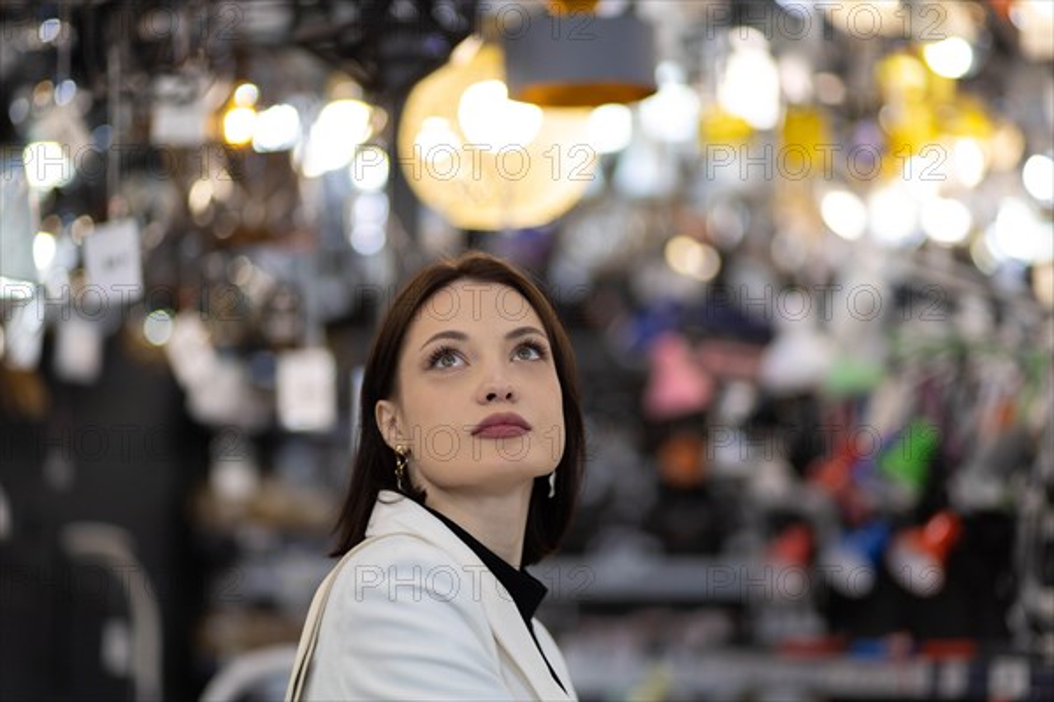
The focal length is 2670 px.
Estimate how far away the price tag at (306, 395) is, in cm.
715.9
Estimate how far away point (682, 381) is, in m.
11.226
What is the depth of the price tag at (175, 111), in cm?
553.3
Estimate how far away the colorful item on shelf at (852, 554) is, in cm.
803.3
